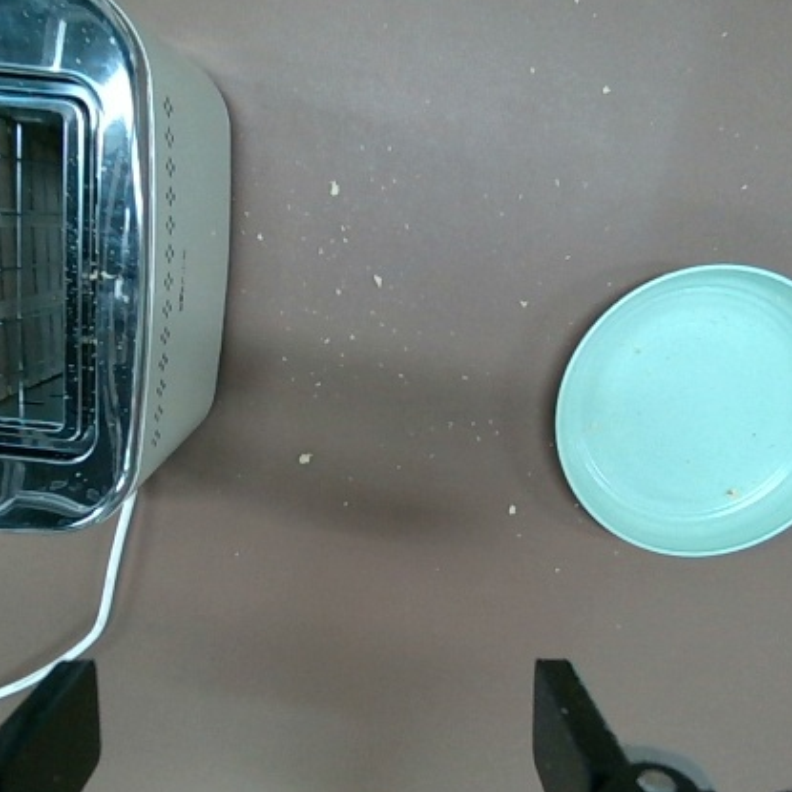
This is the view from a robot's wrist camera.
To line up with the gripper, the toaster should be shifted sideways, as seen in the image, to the right.
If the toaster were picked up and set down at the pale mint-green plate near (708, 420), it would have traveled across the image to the right.
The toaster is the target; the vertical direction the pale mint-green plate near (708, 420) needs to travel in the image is up.
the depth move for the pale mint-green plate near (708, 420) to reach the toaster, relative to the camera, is closer
